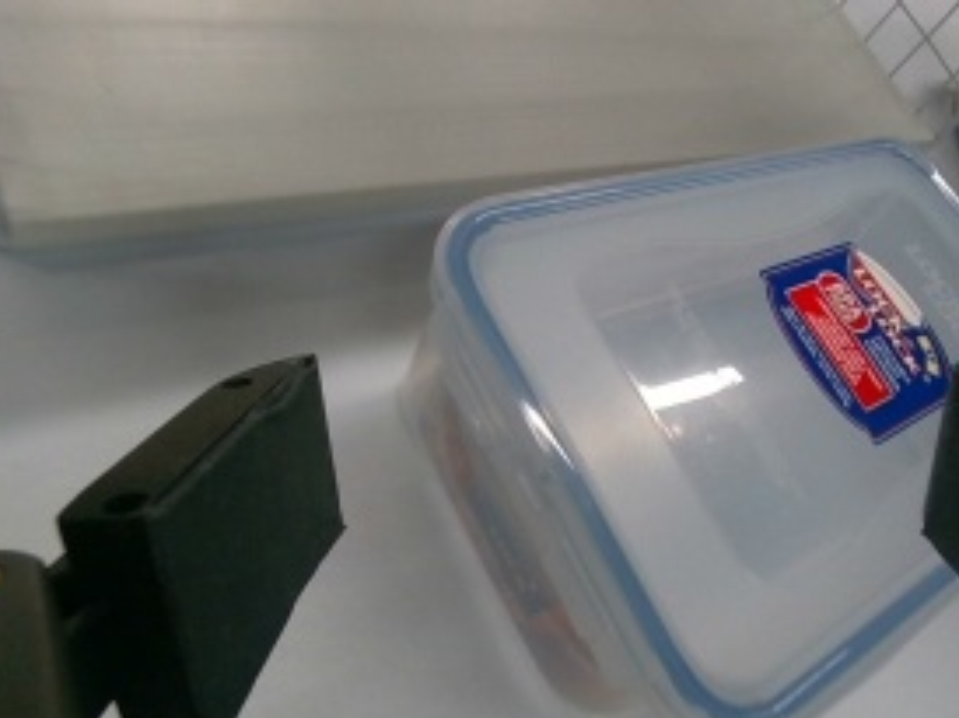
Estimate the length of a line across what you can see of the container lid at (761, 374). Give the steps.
Physical span ≈ 12.2 cm
Edge pixels: (620, 181), (927, 603)
Span in pixels = √((927 - 620)² + (603 - 181)²) = 522 px
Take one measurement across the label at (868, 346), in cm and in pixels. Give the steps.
Physical span ≈ 5.0 cm
Edge pixels: (809, 258), (916, 418)
Span in pixels = √((916 - 809)² + (418 - 258)²) = 192 px
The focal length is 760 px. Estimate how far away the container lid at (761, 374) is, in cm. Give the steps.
Depth = focal length · physical span / span in pixels = 760 · 12.2 / 522 = 17.8 cm
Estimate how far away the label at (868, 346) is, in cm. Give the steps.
Depth = focal length · physical span / span in pixels = 760 · 5.0 / 192 = 19.8 cm
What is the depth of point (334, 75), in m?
0.236
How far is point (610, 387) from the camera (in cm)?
15.6
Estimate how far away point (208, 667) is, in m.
0.074
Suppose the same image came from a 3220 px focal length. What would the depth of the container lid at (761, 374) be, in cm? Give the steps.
Depth = focal length · physical span / span in pixels = 3220 · 12.2 / 522 = 75.3 cm
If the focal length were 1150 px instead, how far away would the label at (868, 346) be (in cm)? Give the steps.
Depth = focal length · physical span / span in pixels = 1150 · 5.0 / 192 = 29.9 cm
